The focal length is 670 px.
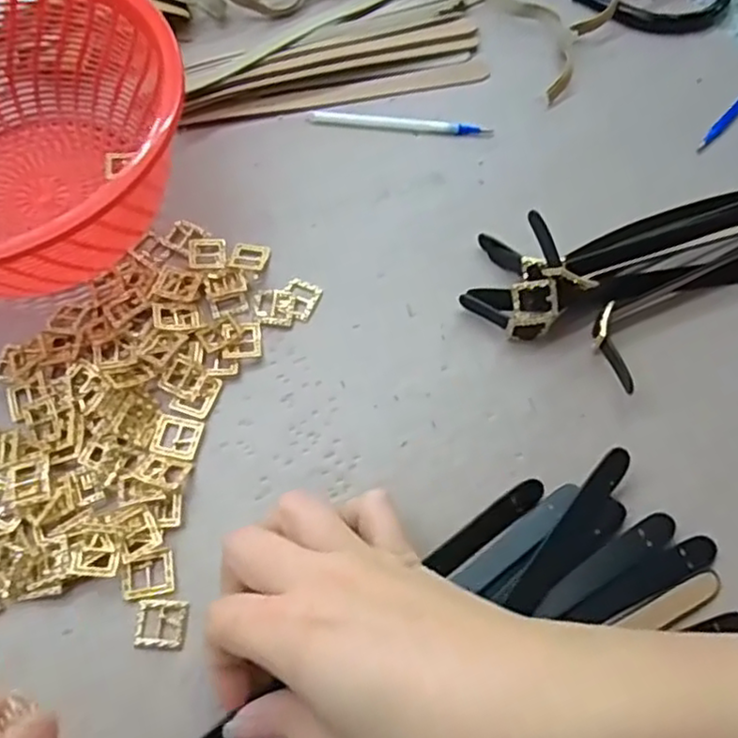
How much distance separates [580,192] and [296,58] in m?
0.189

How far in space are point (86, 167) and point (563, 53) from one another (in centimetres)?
29.0

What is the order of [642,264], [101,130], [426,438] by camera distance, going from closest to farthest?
[426,438] → [642,264] → [101,130]

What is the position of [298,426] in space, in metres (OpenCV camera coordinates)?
(-0.034, 0.028, 0.321)

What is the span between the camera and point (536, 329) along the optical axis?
328mm

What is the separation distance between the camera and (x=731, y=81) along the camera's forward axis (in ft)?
1.333

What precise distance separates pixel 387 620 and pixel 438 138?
28.0cm

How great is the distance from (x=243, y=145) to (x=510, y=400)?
0.211 metres

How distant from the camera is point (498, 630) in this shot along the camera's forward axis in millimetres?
229

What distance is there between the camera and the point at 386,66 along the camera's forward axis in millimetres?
415

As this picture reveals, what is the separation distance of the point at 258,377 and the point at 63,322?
0.103m

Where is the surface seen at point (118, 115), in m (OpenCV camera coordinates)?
(-0.146, -0.148, 0.390)

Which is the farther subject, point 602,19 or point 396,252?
point 602,19

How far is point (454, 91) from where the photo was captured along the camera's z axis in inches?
16.02

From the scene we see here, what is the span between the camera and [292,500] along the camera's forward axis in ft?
0.872

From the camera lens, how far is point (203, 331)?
0.335 meters

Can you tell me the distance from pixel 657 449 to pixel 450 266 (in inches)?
5.41

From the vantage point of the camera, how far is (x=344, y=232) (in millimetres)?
366

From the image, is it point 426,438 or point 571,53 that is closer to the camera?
point 426,438

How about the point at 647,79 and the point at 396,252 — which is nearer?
the point at 396,252

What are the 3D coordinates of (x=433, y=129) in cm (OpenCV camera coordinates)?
(3.8, -14.2, 39.5)

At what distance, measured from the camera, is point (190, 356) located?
0.328 m

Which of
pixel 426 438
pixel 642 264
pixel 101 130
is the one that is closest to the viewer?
pixel 426 438
